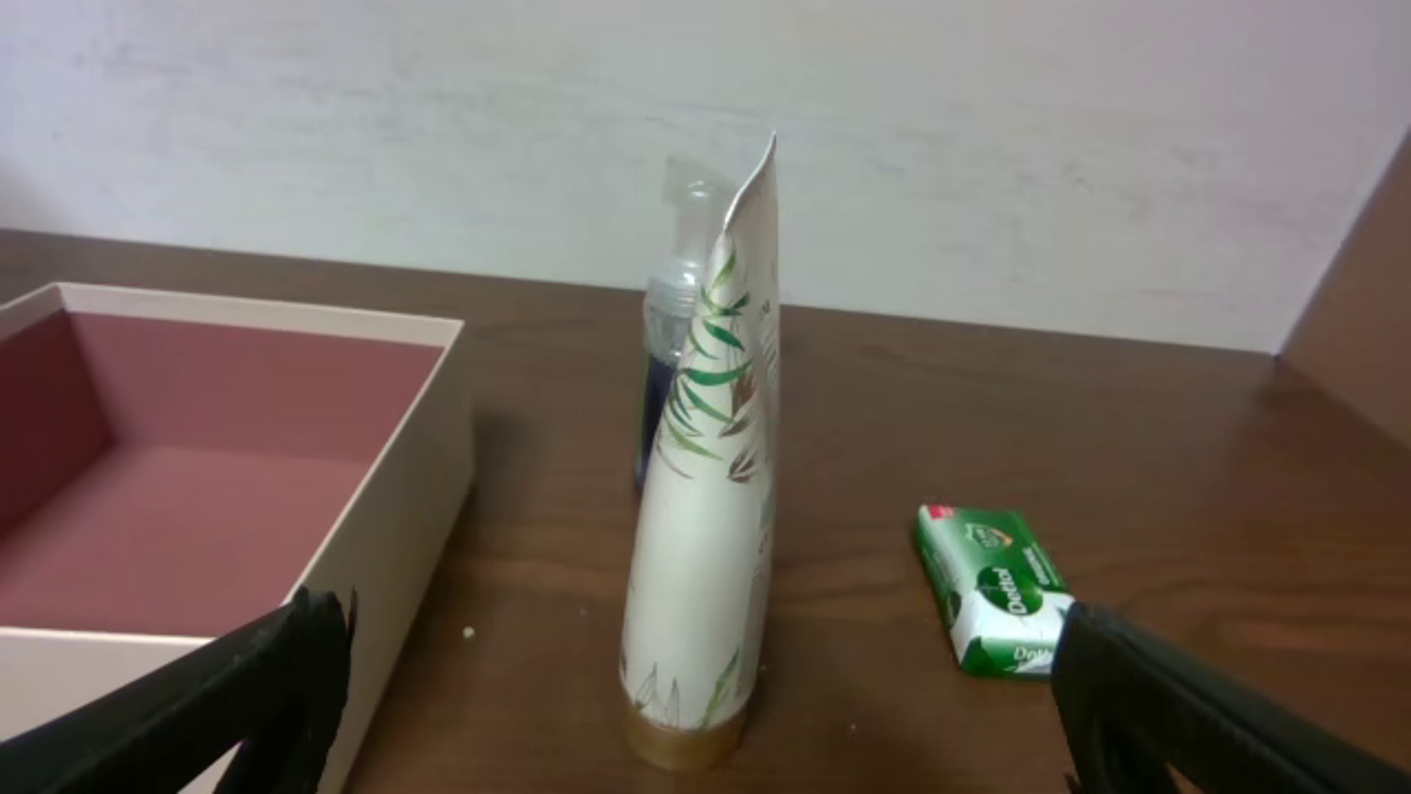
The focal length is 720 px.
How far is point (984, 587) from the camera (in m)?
0.31
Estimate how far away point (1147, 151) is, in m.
0.56
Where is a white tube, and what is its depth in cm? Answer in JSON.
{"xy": [702, 464], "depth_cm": 20.1}
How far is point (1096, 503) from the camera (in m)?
0.42
